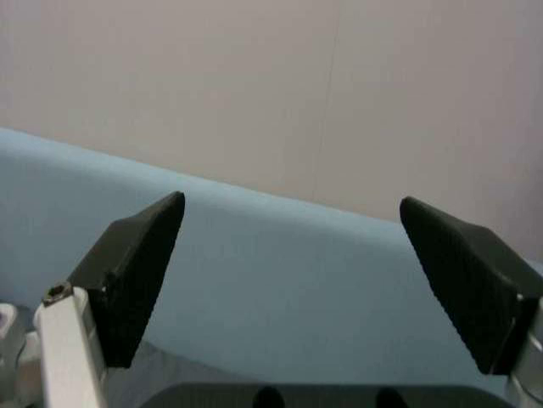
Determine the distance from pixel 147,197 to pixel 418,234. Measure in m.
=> 0.389
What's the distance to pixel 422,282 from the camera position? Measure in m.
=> 0.372
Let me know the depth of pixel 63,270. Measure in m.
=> 0.443
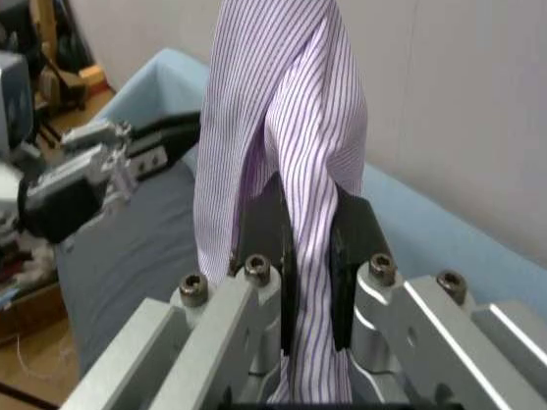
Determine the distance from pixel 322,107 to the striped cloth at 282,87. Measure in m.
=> 0.018
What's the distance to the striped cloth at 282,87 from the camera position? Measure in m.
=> 0.129
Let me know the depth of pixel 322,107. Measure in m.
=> 0.124
